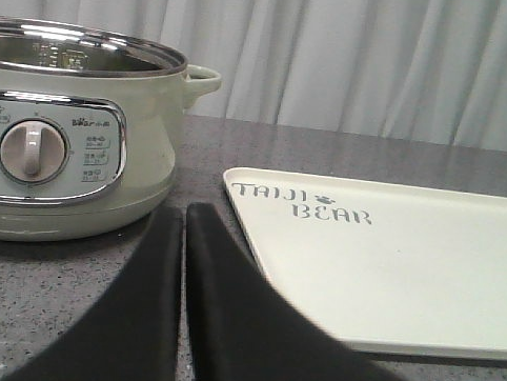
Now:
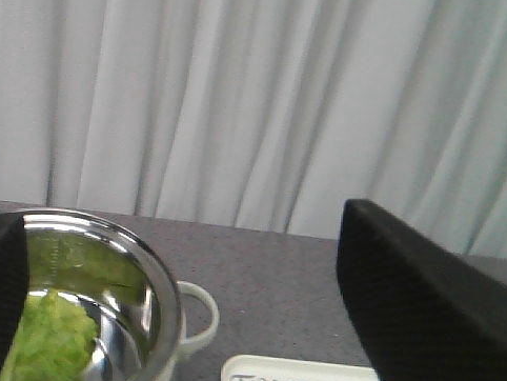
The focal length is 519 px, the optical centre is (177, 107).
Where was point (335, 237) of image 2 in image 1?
[323, 128]
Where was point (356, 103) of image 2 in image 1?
out of view
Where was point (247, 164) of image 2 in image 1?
[232, 53]
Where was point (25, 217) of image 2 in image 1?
[21, 27]
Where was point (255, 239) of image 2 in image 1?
[244, 127]
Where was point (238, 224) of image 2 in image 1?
[226, 118]
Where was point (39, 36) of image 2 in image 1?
out of view
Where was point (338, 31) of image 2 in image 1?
out of view
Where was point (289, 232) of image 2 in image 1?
[277, 125]
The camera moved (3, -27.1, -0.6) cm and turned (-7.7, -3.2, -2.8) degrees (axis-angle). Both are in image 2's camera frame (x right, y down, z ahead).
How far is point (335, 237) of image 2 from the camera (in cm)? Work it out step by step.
Same point in image 1: (323, 128)
Lens distortion: small
With the camera's turn undone = (323, 128) rotated by (7.7, 3.2, 2.8) degrees = (356, 66)
Parallax in y = 66 - 237 = -171 px
Pixels from centre = 66 - 107 = -41 px
Depth = (focal length * move down - pixels from centre * move ahead) / parallax = (519 * (-27.1) - (-41) * (-0.6)) / (-171) = (-14064.9 - 24.6) / (-171) = -14089.5 / (-171) = 82.4 cm
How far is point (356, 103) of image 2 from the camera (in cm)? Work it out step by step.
Same point in image 1: out of view, so can't triangulate
Depth by eye: about 73.9 cm
